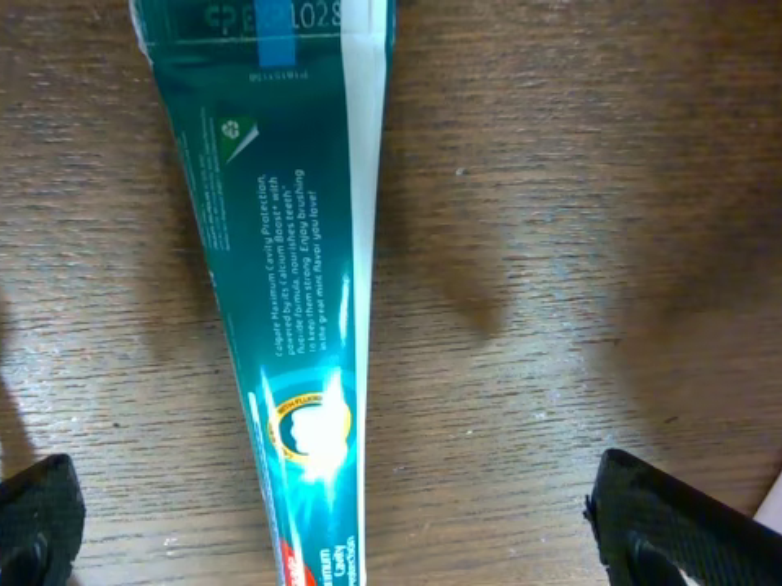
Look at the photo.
Find the gripper displacement, left-right and up-down in the camera view, that aligns it with the toothpaste tube. Give it in meters.
Left 0.009 metres; up 0.069 metres.

Tell me how much farther the gripper must advance to line up with the toothpaste tube. Give it in meters.
Approximately 0.006 metres.

